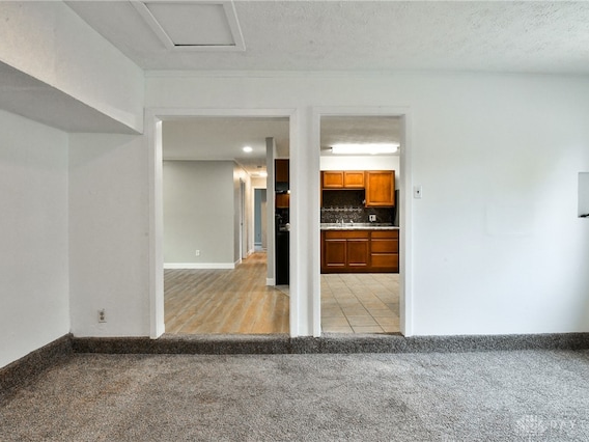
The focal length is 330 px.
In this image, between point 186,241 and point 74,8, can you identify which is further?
point 186,241

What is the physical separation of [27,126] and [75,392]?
6.50ft

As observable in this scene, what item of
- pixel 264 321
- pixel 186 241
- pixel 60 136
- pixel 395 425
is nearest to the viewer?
pixel 395 425

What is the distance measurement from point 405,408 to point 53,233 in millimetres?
3025

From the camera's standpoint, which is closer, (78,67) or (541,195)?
(78,67)

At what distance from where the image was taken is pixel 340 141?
5.95 metres

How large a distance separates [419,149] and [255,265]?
569 cm

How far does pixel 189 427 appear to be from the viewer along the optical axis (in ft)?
6.26

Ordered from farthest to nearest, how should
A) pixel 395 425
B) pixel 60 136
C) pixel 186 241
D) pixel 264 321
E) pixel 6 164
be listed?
pixel 186 241 → pixel 264 321 → pixel 60 136 → pixel 6 164 → pixel 395 425

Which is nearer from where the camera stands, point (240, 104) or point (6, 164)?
point (6, 164)

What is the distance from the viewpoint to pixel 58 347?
9.20 ft

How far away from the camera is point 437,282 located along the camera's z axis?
3.00 meters

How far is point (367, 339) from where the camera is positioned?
2.96 metres

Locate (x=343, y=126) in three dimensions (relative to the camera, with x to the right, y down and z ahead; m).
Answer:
(0.73, -1.41, 4.90)

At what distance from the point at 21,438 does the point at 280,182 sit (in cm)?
460

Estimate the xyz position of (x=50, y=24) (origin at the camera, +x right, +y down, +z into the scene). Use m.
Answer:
(-1.41, -1.13, 1.92)

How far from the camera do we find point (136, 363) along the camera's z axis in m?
2.76

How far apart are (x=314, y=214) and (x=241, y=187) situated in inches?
240

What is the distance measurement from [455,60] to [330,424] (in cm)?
288

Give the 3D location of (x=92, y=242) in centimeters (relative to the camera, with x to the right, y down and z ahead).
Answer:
(-180, 19, 297)

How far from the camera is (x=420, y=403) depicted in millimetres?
2139

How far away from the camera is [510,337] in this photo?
298 cm

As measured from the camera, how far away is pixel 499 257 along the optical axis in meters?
3.02
